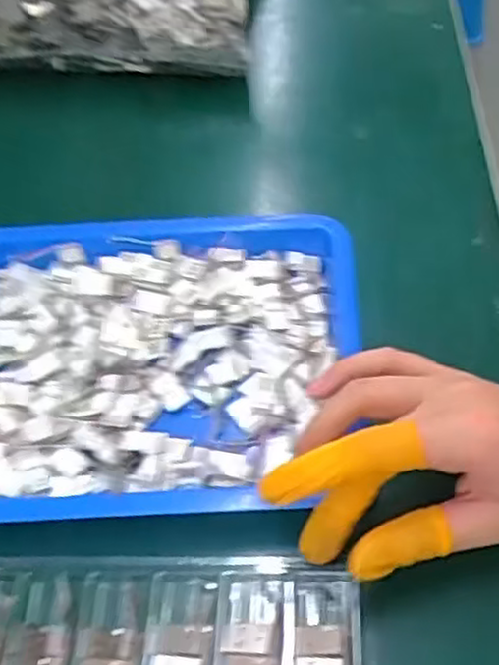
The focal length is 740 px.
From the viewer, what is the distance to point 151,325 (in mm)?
390

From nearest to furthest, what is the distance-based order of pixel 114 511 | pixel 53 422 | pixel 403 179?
pixel 114 511
pixel 53 422
pixel 403 179

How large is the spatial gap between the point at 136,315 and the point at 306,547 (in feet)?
0.510

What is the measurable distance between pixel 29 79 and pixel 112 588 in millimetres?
372

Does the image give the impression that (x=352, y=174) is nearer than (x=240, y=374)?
No

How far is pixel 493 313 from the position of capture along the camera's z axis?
39.2 cm

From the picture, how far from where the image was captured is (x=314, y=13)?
1.876ft

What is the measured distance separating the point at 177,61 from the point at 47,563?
34.2 centimetres

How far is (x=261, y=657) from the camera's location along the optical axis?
0.290 m

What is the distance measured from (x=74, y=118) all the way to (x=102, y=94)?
27 millimetres

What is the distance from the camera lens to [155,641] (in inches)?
11.80

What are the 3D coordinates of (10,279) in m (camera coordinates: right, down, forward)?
(-0.128, -0.028, 0.413)

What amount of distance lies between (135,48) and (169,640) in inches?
15.10

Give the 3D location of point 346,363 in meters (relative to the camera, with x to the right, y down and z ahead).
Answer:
(0.042, 0.014, 0.319)

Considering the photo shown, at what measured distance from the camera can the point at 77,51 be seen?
520 millimetres

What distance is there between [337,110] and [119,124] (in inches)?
6.10

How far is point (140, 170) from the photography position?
0.554 m

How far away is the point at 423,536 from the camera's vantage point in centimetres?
27.9

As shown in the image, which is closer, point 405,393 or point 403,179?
point 405,393

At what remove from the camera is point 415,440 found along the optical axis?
0.272 meters

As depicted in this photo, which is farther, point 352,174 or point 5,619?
point 352,174

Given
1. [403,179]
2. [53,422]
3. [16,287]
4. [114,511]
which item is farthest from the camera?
[403,179]

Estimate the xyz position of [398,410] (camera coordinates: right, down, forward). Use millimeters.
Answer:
(61, 32, 298)
